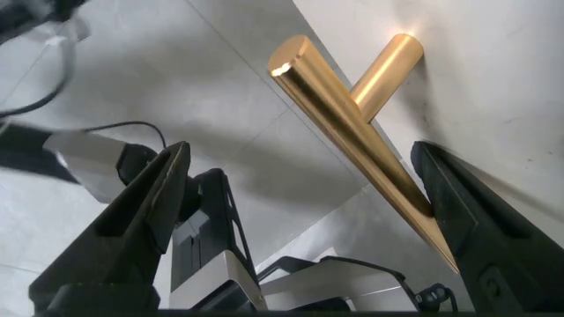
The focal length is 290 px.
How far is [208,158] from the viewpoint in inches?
27.74

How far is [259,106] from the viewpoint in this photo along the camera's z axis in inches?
24.36

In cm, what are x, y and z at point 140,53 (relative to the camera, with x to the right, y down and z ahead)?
(-25.1, -18.8, 51.1)

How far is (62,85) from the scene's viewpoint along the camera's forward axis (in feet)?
1.740

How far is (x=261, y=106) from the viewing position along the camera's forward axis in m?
0.619

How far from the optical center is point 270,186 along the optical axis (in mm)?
833

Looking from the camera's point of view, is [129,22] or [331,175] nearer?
[129,22]

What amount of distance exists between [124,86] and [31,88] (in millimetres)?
162

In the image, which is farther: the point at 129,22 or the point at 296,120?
the point at 296,120

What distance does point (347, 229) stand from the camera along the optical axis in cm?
92.4

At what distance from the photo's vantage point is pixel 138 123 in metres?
0.608

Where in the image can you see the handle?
(353, 97)

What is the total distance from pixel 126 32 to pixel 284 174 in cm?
49.0

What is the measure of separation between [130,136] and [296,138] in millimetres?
374

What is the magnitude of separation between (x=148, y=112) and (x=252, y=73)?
23.1 centimetres

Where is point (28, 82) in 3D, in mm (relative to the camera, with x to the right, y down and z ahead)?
(-458, -138, 519)

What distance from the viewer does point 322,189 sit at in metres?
0.863

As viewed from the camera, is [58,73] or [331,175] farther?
[331,175]
